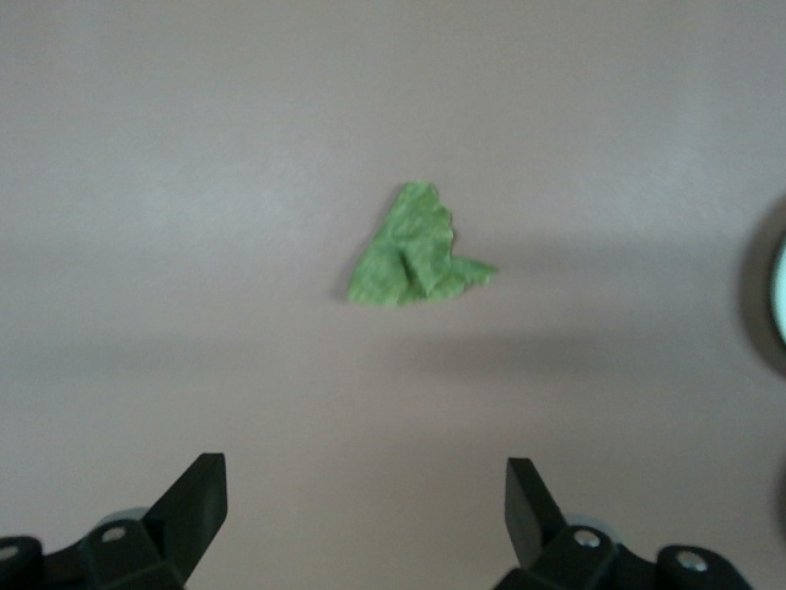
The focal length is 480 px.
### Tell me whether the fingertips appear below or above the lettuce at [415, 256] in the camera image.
In the camera image, the fingertips are below the lettuce at [415, 256].

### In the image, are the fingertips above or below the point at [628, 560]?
The fingertips appear above the point at [628, 560] in the image.

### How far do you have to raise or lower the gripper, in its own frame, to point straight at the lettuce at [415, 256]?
Go 78 mm up.

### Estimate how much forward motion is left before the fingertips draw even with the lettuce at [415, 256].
262 mm ahead.

